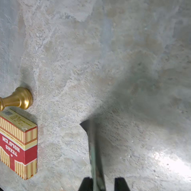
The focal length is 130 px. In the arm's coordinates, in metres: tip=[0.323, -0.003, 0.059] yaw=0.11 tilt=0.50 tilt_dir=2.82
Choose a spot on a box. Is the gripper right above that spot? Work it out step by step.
Box: at (17, 144)
Spot straight below the gripper: (125, 147)
Error right in the picture ≈ -0.157 m
Error up in the picture ≈ -0.025 m (measured in the arm's xy plane; from this camera angle, the point appears above the landing spot)
Picture right, in the arm's axes = (cos(yaw), sin(yaw)) = (cos(0.11), sin(0.11)) = (0.994, 0.110)
Picture up, in the arm's axes = (-sin(yaw), cos(yaw)) = (-0.110, 0.994)
Move = error right · picture right + error up · picture up = -0.157 · (0.994, 0.110) + (-0.025) · (-0.110, 0.994) = (-0.153, -0.042) m
New position = tip + move = (0.323, -0.003) + (-0.153, -0.042) = (0.170, -0.045) m
Distance to move = √((-0.153)² + (-0.042)²) = 0.159 m
Lined up (within 0.02 m)? 0.159 ≥ 0.02, so no
